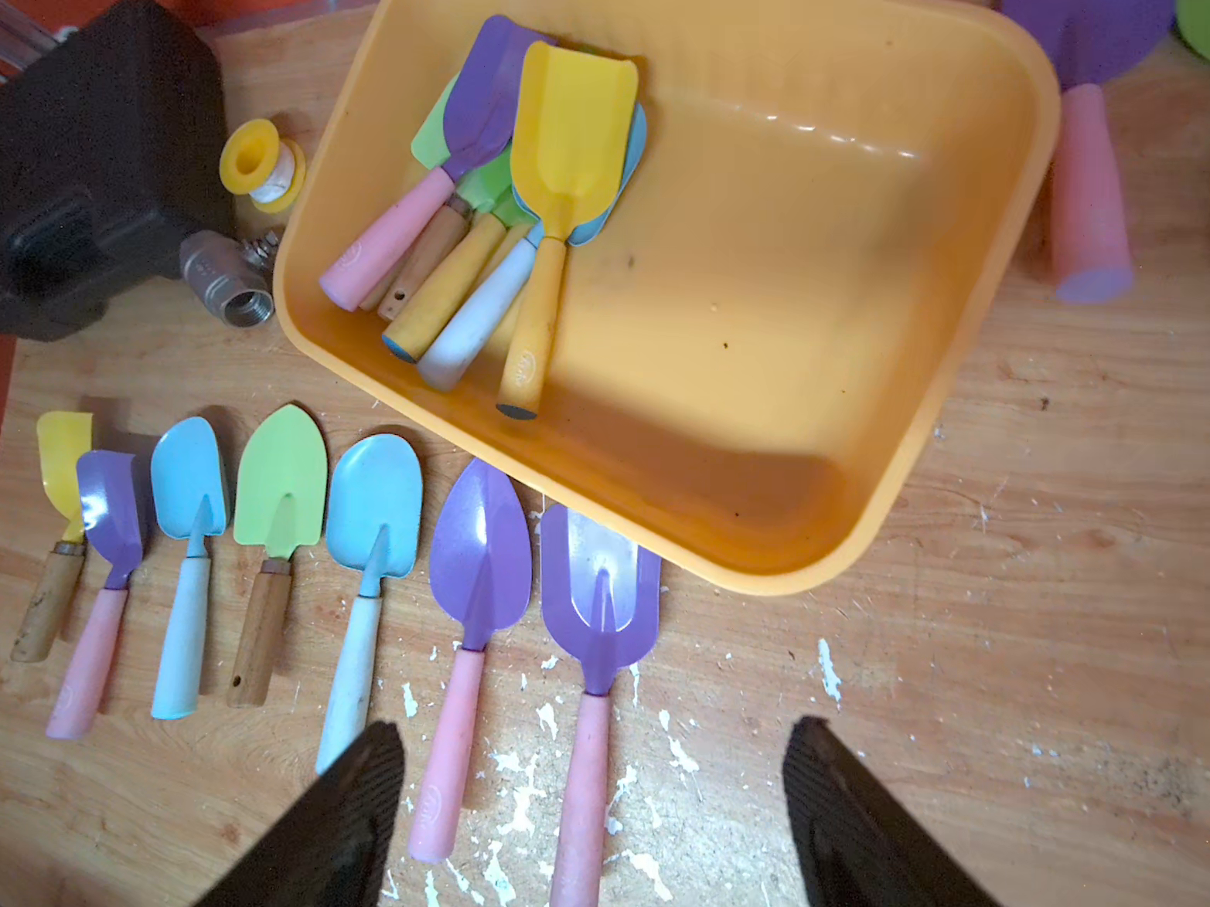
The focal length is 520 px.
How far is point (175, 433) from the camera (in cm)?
40.3
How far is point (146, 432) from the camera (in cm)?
43.7
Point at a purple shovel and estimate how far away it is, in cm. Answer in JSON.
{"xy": [603, 577], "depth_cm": 29.9}
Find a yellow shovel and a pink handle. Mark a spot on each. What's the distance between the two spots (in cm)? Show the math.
Yellow shovel: at (577, 91), depth ≈ 30.6 cm
Pink handle: at (381, 246), depth ≈ 32.6 cm
Offset in the image plane ≈ 14.5 cm
Depth offset = 32.6 − 30.6 = 2.0 cm
Total distance = √(offset in the image plane² + depth offset²) = √(14.5² + 2.0²) = 14.6 cm
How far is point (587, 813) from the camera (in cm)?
27.7
